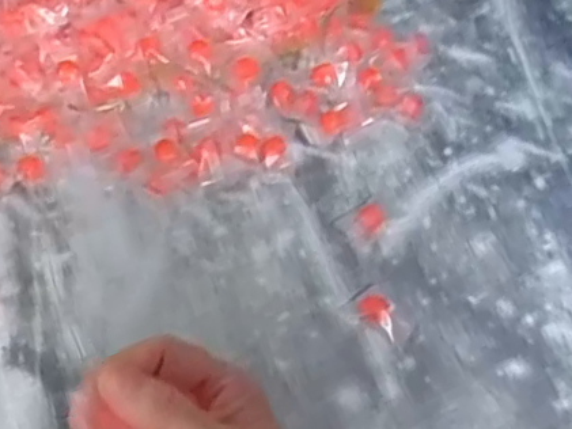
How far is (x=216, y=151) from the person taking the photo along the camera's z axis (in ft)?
2.088

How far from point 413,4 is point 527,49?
0.116 m

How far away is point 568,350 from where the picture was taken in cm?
57.6

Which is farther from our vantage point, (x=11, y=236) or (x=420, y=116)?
(x=420, y=116)

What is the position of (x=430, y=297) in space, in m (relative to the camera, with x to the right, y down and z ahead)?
(0.110, 0.064, 0.594)

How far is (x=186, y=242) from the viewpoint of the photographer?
61.2cm

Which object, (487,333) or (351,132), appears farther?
(351,132)

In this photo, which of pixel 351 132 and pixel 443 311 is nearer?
pixel 443 311

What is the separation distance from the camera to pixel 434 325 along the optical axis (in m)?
0.582

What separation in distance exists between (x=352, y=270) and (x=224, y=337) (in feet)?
0.367

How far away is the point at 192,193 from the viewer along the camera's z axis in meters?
0.632

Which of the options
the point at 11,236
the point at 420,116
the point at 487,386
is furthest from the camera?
the point at 420,116

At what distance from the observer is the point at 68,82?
2.121 feet

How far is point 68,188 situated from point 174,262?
11.6 cm

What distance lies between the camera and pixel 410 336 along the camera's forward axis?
57.9 cm

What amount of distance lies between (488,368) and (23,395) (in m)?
0.337

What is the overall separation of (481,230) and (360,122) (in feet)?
0.441

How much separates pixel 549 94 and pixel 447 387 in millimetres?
293

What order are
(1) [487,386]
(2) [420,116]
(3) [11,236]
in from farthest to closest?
(2) [420,116]
(3) [11,236]
(1) [487,386]

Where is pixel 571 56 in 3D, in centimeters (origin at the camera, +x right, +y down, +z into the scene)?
(26.2, -14.5, 72.0)

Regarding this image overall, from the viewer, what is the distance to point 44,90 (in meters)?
0.656

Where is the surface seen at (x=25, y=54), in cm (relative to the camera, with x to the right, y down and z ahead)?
(-22.1, -13.5, 65.0)

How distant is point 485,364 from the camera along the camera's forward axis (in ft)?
1.866
